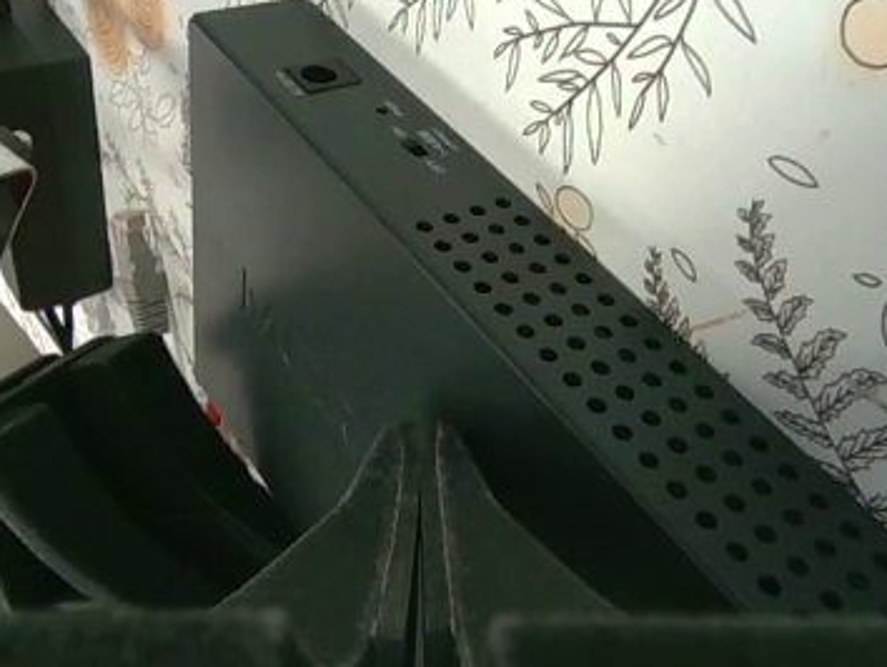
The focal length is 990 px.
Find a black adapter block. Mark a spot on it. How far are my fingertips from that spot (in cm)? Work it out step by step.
Where the fingertips would meet: pixel (425, 444), depth: about 14.9 cm
Black adapter block: pixel (18, 68), depth: about 32.4 cm
Forward = object depth - fingertip depth = 32.4 - 14.9 = 17.5 cm
Right of the fingertips: about -13.6 cm
Down from the fingertips: about -10.1 cm
Distance = sqrt(forward^2 + right^2 + down^2) = sqrt(17.5^2 + (-13.6)^2 + (-10.1)^2) = 24.4 cm
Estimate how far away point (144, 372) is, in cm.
22.2
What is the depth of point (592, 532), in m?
0.12
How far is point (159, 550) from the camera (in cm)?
20.1
